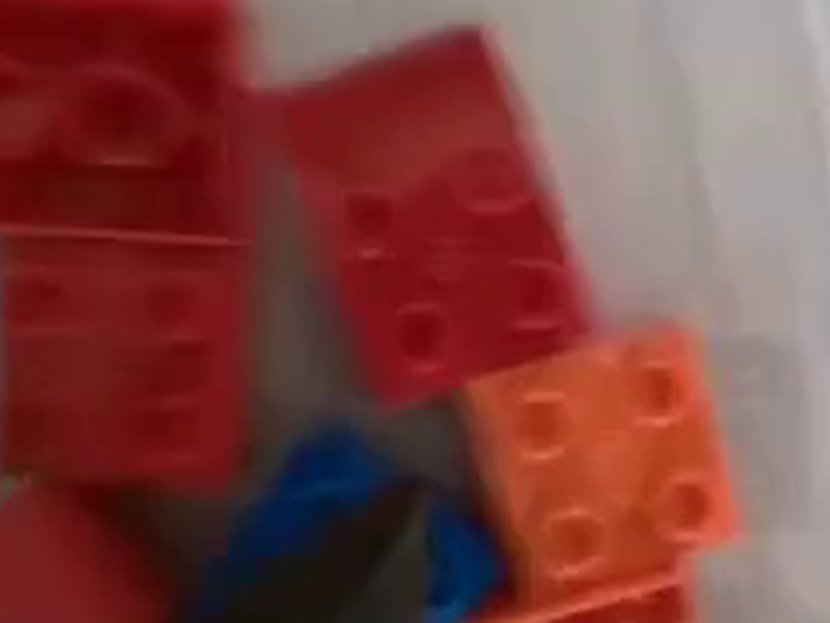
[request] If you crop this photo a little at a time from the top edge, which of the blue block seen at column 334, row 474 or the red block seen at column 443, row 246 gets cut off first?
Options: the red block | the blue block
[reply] the red block
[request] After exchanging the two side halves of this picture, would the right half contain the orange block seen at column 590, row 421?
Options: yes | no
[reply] no
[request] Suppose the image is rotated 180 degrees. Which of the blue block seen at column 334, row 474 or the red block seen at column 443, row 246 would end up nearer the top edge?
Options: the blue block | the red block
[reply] the blue block
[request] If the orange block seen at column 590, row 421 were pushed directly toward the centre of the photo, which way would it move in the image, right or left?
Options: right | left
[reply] left
